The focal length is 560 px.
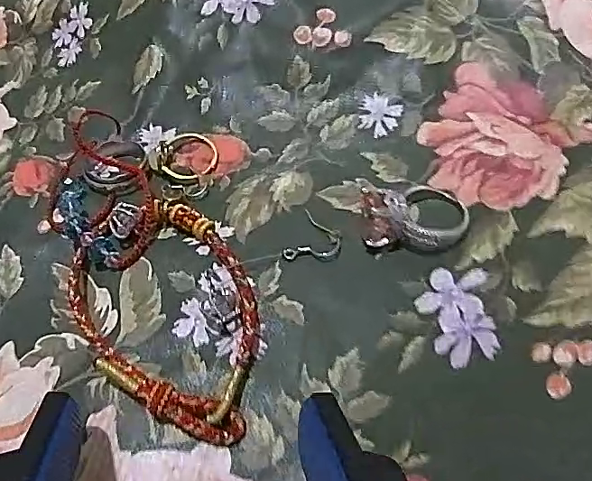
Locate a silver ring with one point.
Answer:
[416, 220]

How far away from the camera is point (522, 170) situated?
0.487ft

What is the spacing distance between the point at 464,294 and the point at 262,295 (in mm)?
51

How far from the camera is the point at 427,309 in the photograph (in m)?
0.133

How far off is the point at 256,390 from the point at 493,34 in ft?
0.453

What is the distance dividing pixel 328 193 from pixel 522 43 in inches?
3.43

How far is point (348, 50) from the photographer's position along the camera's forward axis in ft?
0.582

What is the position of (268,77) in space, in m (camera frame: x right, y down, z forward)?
(-0.008, -0.054, 0.180)

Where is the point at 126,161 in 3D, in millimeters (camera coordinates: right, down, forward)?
(-54, -26, 174)

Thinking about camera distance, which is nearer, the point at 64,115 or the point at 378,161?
the point at 378,161

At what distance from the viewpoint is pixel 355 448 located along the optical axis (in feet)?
0.312

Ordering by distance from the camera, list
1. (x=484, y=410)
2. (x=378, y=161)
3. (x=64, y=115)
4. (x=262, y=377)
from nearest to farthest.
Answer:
(x=484, y=410), (x=262, y=377), (x=378, y=161), (x=64, y=115)

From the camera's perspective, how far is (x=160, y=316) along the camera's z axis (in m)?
0.140

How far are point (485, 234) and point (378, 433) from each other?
5.8cm

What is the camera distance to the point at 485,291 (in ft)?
0.426

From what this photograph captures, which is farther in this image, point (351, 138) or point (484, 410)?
point (351, 138)

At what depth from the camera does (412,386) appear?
121mm

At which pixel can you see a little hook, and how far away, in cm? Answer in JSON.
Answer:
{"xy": [315, 246], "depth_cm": 15.1}

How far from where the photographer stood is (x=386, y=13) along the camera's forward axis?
17.9 cm
